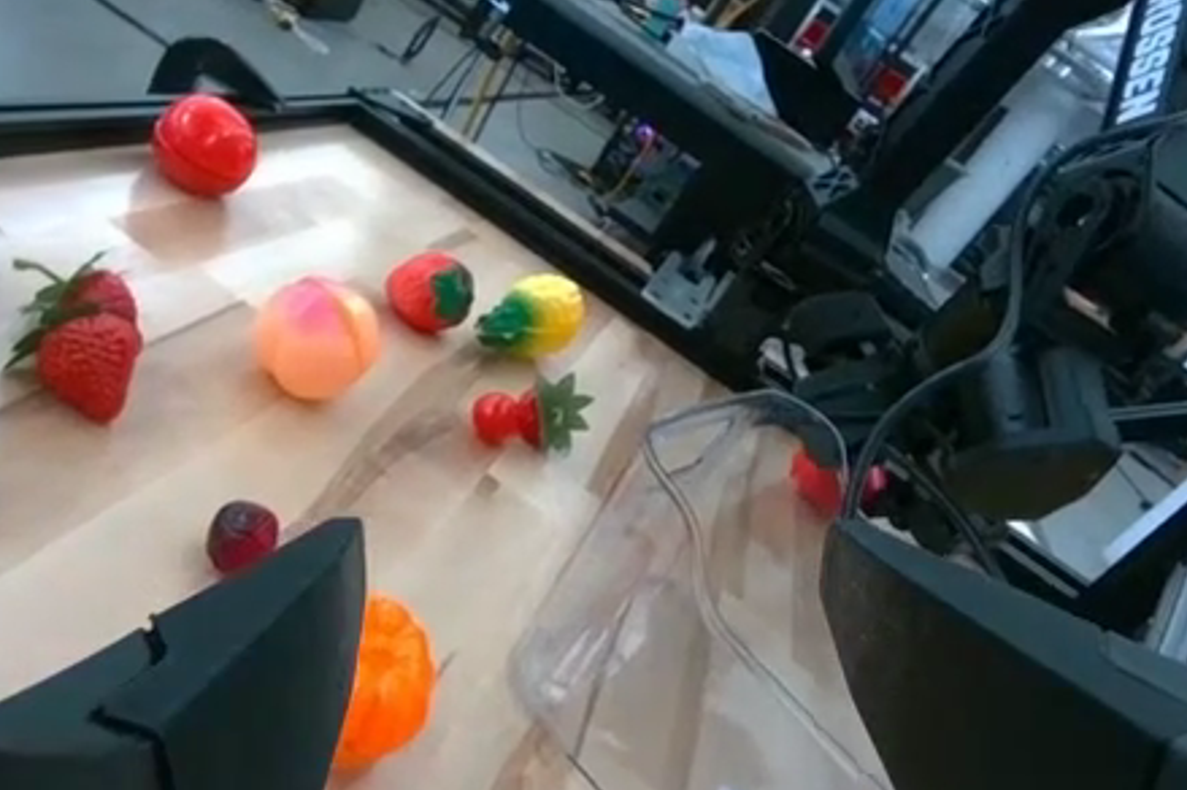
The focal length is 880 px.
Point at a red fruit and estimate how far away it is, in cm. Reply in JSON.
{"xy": [87, 353], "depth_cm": 29.9}
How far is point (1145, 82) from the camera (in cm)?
42.4
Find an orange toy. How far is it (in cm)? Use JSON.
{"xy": [315, 331], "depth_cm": 36.4}
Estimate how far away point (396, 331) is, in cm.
47.6
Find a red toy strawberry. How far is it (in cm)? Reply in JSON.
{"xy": [431, 285], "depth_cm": 47.8}
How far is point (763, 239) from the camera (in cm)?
66.2
